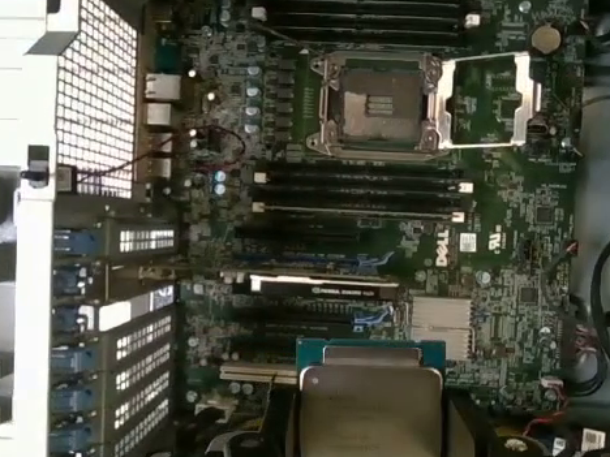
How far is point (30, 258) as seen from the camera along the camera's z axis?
9.42 inches

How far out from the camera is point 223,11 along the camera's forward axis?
0.38 meters

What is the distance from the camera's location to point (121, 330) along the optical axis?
29.9cm

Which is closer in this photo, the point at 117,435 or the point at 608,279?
the point at 117,435

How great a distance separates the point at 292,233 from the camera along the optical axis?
0.38 metres

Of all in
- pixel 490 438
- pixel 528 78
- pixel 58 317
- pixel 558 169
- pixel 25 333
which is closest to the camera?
pixel 490 438

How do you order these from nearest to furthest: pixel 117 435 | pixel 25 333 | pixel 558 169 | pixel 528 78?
pixel 25 333 < pixel 117 435 < pixel 528 78 < pixel 558 169

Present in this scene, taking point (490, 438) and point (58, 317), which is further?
point (58, 317)

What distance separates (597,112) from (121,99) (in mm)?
335

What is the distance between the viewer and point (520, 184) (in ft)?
1.20

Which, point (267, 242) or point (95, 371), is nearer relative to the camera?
point (95, 371)

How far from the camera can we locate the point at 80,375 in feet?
0.89

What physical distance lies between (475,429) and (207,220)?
0.952ft

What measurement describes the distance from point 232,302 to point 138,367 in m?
0.09

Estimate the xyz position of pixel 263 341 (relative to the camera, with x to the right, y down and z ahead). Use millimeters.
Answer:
(-30, 84, 381)

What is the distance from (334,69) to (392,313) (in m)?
0.18

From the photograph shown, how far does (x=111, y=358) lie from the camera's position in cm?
28.7

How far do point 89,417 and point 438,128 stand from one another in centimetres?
28.4

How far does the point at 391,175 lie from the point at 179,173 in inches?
6.07

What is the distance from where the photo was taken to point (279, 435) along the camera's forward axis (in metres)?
0.12

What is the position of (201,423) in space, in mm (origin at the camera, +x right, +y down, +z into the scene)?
(-70, 133, 349)

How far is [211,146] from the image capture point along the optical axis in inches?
15.07

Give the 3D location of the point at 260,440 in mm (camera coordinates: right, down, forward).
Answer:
(-10, 47, 113)
